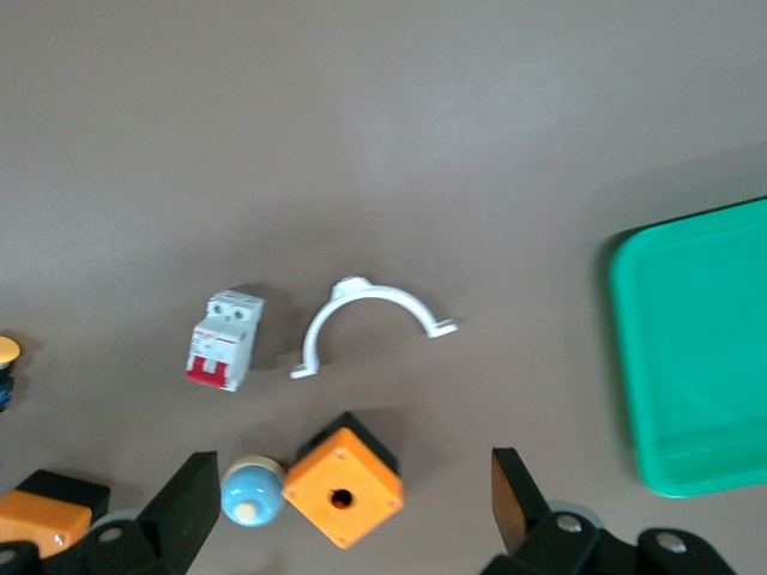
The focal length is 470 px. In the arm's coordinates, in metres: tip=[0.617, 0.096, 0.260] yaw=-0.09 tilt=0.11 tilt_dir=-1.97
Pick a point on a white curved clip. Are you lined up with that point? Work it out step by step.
White curved clip: at (355, 288)
Going straight down, the gripper lands at: (380, 296)
Error right in the picture ≈ -0.022 m
Error up in the picture ≈ 0.007 m
Picture right, in the arm's axes = (cos(yaw), sin(yaw)) = (cos(-0.09), sin(-0.09)) = (0.996, -0.090)
Picture up, in the arm's axes = (-sin(yaw), cos(yaw)) = (0.090, 0.996)
Move = error right × picture right + error up × picture up = -0.022 × (0.996, -0.090) + 0.007 × (0.090, 0.996) = (-0.021, 0.009) m
New position = tip + move = (0.617, 0.096) + (-0.021, 0.009) = (0.596, 0.105) m
Length of the move = √((-0.021)² + 0.009²) = 0.023 m
Lined up (within 0.02 m)? 0.023 ≥ 0.02, so no
